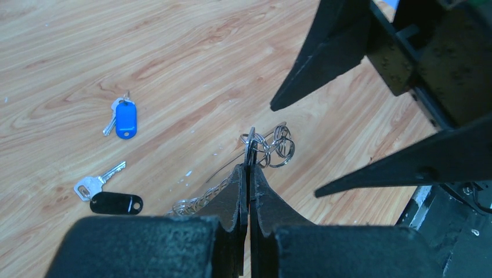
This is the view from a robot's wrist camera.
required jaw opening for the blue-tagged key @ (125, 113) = 23 mm
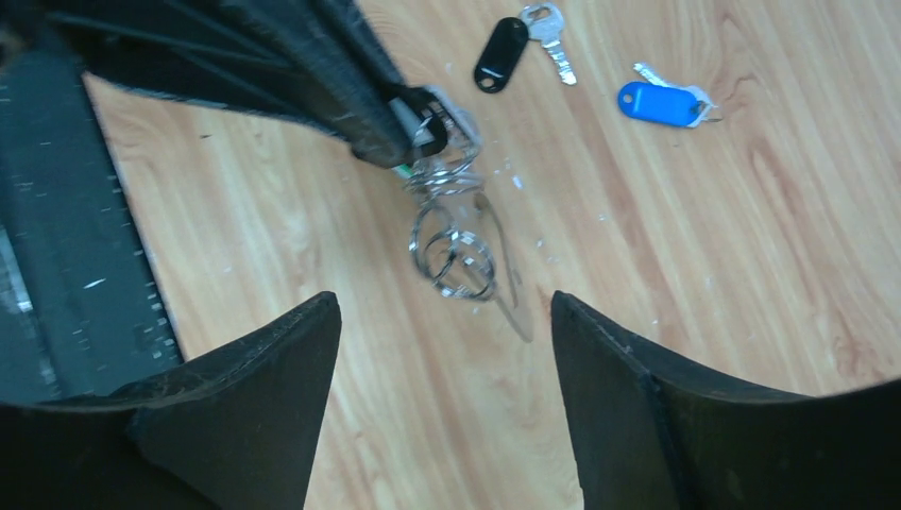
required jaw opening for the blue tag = 22 mm
